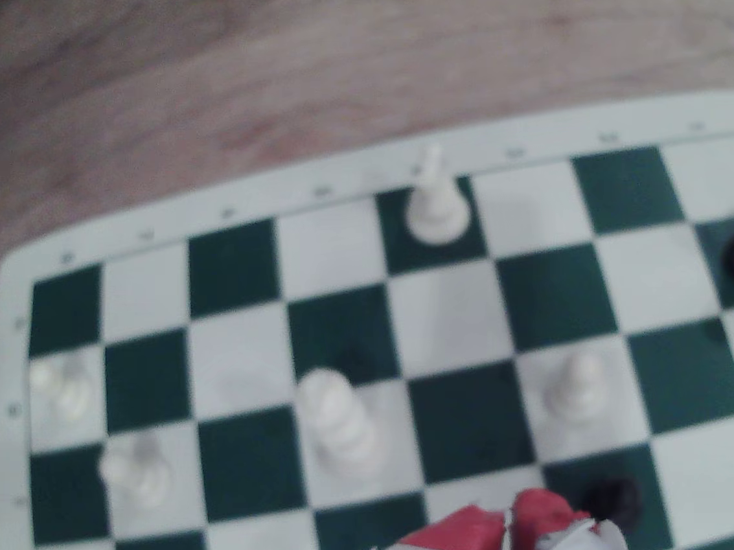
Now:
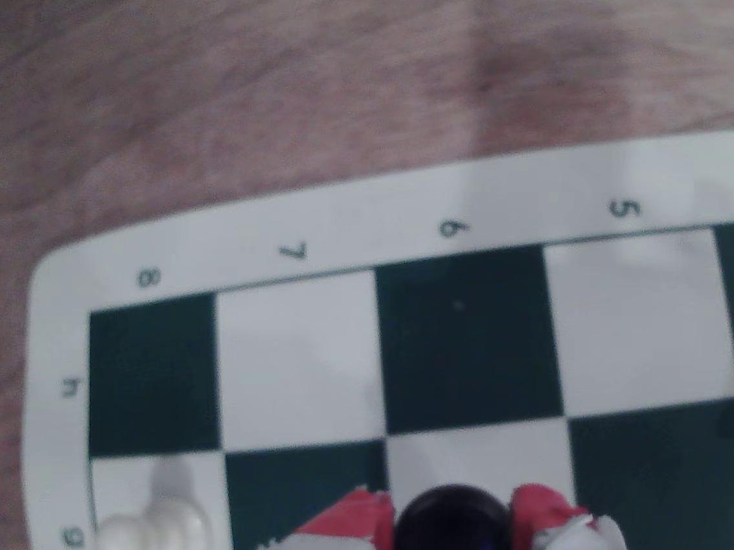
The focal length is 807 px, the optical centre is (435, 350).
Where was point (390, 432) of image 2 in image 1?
[194, 322]
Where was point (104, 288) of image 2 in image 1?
[41, 267]
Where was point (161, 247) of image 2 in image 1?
[75, 241]
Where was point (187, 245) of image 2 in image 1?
[90, 239]
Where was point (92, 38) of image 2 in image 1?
[37, 129]
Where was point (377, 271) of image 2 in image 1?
[189, 243]
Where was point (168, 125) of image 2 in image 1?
[81, 176]
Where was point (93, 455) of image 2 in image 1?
[30, 360]
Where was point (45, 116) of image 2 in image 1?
[7, 177]
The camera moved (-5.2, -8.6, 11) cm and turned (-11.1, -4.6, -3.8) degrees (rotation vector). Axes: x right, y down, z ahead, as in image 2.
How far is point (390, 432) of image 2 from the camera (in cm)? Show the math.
Match in image 1: (194, 322)
Lens distortion: too large to triangulate
Depth by eye ≈ 16.7 cm
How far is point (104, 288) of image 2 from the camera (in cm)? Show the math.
Match in image 1: (41, 267)
Lens distortion: too large to triangulate
Depth by eye ≈ 18.6 cm
